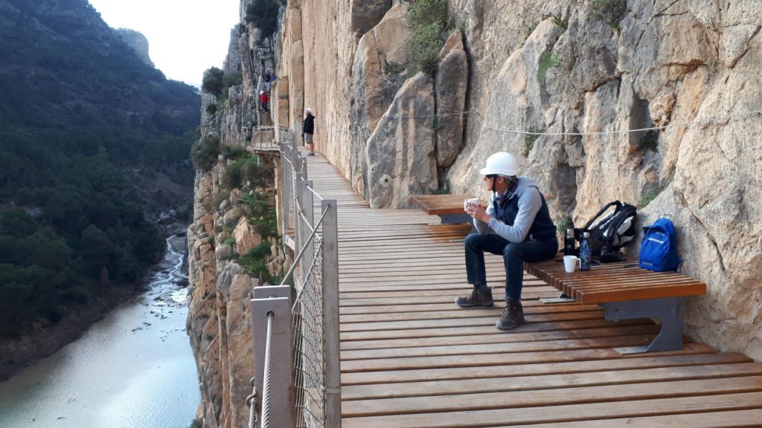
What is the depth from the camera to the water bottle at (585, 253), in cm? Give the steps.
Edges: (585, 231), (585, 270)
Actual size parallel to the image plane ≈ 25.0 cm
Apparent size = 270 − 231 = 39 px
Focal length ≈ 620 px
Depth = focal length × actual size ÷ apparent size = 620 × 25.0 ÷ 39 = 397.4 cm
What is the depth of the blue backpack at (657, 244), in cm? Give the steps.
Edges: (661, 217), (660, 272)
Actual size parallel to the image plane ≈ 32.9 cm
Apparent size = √((661 − 660)² + (272 − 217)²) = 55 px
Depth = focal length × actual size ÷ apparent size = 620 × 32.9 ÷ 55 = 370.9 cm
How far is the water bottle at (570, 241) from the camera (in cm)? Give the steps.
Edges: (567, 229), (571, 255)
Actual size parallel to the image plane ≈ 17.8 cm
Apparent size = √((571 − 567)² + (255 − 229)²) = 26 px
Depth = focal length × actual size ÷ apparent size = 620 × 17.8 ÷ 26 = 424.5 cm
